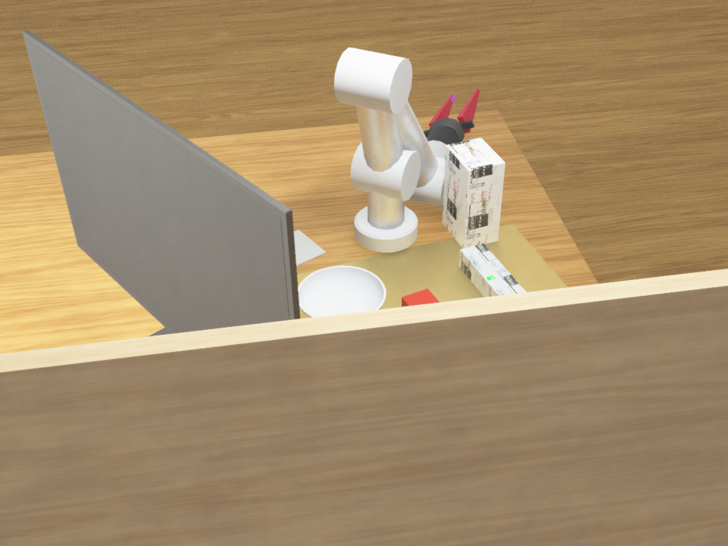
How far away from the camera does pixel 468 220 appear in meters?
1.534

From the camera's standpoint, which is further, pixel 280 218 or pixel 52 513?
pixel 280 218

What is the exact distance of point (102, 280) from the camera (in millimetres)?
1519

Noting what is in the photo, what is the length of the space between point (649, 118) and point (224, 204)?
290.9 centimetres

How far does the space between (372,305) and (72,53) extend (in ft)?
10.249

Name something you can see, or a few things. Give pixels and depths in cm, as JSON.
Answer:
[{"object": "bowl", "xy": [340, 291], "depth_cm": 147.4}]

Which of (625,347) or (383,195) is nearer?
(625,347)

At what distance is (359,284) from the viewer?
1.471m

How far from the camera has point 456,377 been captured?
29.21 inches

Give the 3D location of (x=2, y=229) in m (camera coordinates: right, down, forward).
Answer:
(-0.644, -0.077, 1.636)

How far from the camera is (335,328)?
694mm

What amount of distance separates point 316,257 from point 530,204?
16.28 inches

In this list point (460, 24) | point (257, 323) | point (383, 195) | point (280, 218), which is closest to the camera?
point (280, 218)

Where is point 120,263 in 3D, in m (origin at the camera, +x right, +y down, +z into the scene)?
(-0.352, -0.014, 1.328)

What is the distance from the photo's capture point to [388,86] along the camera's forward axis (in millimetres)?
1327

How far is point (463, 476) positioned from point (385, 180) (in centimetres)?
74.2

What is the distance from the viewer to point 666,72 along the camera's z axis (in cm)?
386.0

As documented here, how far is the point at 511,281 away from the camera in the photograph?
1444mm
